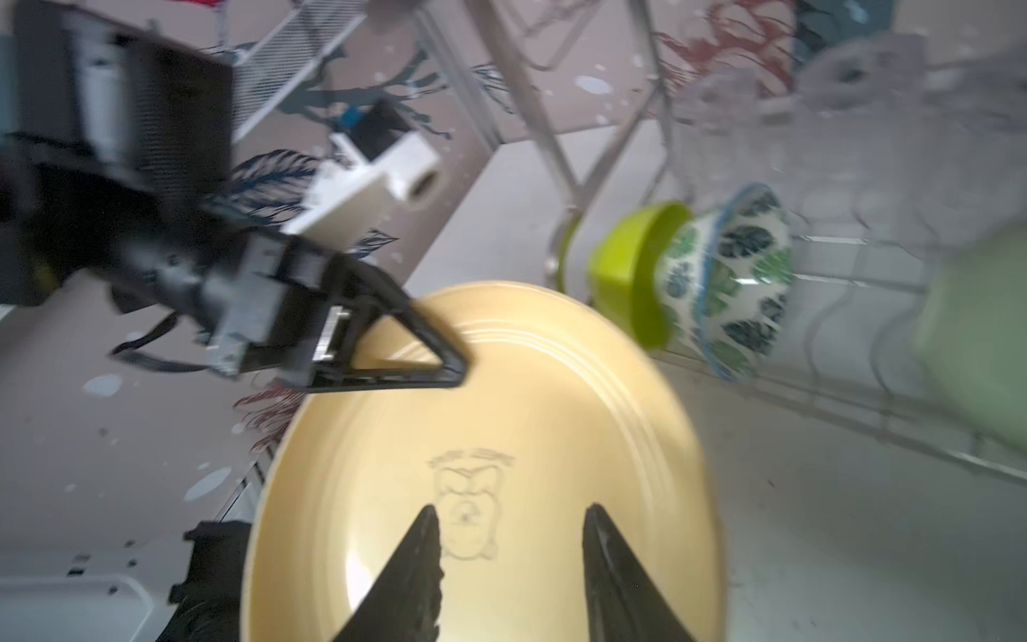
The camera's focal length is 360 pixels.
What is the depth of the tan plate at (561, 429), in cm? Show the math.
True size: about 19.3 cm
Edge pixels: (275, 462), (704, 462)
Apparent size = 704 - 275 = 429 px
Distance = focal length * true size / apparent size = 360 * 19.3 / 429 = 16.2 cm
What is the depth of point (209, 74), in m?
0.166
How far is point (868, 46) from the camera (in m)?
0.241
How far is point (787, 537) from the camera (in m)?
0.239
